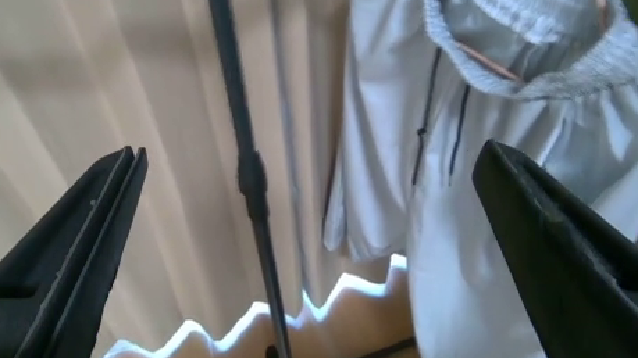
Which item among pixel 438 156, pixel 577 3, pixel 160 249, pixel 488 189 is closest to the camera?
pixel 488 189

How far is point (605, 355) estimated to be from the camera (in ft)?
0.338

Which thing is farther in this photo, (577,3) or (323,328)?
(323,328)

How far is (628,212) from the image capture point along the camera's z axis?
404 mm

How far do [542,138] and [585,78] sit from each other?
0.070 metres

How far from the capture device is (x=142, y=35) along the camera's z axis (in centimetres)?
61.5

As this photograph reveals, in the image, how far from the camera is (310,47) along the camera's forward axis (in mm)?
689

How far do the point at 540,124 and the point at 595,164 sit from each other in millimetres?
56

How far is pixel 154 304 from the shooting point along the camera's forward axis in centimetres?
106.9

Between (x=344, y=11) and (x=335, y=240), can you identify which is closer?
(x=344, y=11)

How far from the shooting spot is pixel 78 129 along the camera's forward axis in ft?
2.249

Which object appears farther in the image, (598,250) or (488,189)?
(488,189)

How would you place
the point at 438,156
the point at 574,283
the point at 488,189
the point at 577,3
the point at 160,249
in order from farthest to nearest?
the point at 160,249
the point at 438,156
the point at 577,3
the point at 488,189
the point at 574,283

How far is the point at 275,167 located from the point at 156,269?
0.417m

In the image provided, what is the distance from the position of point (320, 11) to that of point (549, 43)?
1.111ft

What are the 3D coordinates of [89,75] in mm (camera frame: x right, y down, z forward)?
(-348, -157, 654)

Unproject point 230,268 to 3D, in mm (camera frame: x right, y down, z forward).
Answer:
(-221, 220, 1096)

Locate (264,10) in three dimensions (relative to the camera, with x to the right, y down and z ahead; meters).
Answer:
(-0.077, -0.233, 0.621)

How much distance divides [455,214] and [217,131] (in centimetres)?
44.1

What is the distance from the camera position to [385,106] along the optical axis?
2.157 ft

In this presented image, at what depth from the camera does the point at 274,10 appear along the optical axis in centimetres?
62.6

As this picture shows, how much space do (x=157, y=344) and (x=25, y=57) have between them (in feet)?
2.786

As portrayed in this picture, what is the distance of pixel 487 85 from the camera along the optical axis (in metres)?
0.437
